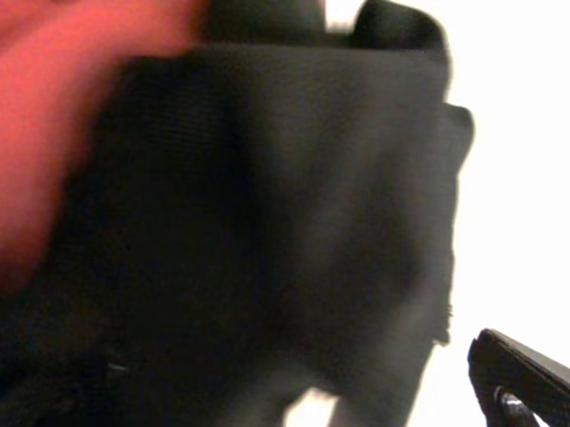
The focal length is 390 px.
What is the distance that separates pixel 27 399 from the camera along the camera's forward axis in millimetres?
69

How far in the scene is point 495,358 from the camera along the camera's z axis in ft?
0.28

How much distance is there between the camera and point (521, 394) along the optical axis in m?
0.08

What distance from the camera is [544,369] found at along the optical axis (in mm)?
71

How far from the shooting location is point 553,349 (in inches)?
16.01

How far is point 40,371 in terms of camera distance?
0.07 metres

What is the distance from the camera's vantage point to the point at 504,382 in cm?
8.1

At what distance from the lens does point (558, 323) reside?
39.3 centimetres

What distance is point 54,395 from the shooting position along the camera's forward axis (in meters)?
0.08
